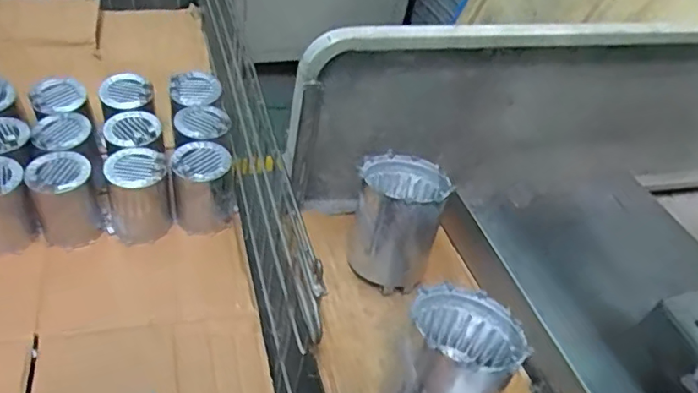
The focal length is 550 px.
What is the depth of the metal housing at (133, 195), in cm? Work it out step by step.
Edges: (136, 147), (136, 244)
True size ≈ 14.4 cm
Size in pixels = 244 - 147 = 97 px
Distance from the camera = focal length · true size / size in pixels = 550 · 14.4 / 97 = 81.6 cm
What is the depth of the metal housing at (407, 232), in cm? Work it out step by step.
Edges: (389, 153), (389, 293)
True size ≈ 15.5 cm
Size in pixels = 293 - 153 = 140 px
Distance from the camera = focal length · true size / size in pixels = 550 · 15.5 / 140 = 60.9 cm
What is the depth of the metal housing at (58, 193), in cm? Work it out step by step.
Edges: (53, 152), (77, 247)
True size ≈ 14.4 cm
Size in pixels = √((77 - 53)² + (247 - 152)²) = 98 px
Distance from the camera = focal length · true size / size in pixels = 550 · 14.4 / 98 = 80.8 cm
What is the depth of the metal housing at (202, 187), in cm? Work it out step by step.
Edges: (202, 141), (202, 233)
True size ≈ 14.1 cm
Size in pixels = 233 - 141 = 92 px
Distance from the camera = focal length · true size / size in pixels = 550 · 14.1 / 92 = 84.3 cm
